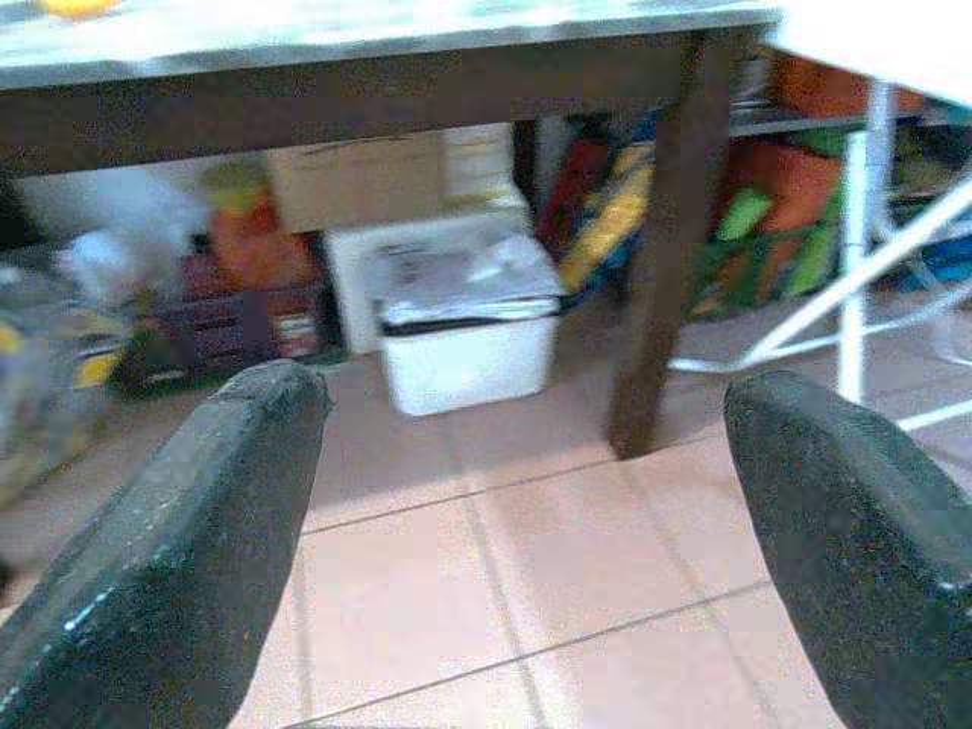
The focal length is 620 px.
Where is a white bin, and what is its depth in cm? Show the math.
Position in the image: (480, 363)
Edges: (386, 377), (552, 357)
Apparent size = √((552 - 386)² + (377 - 357)²) = 167 px
True size ≈ 28.7 cm
Distance from the camera = focal length × true size / apparent size = 620 × 28.7 / 167 = 106.6 cm
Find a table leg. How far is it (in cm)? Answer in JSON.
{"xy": [693, 125], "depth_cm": 65.6}
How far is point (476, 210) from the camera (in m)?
1.11
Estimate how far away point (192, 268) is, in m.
1.08
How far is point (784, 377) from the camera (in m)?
0.09
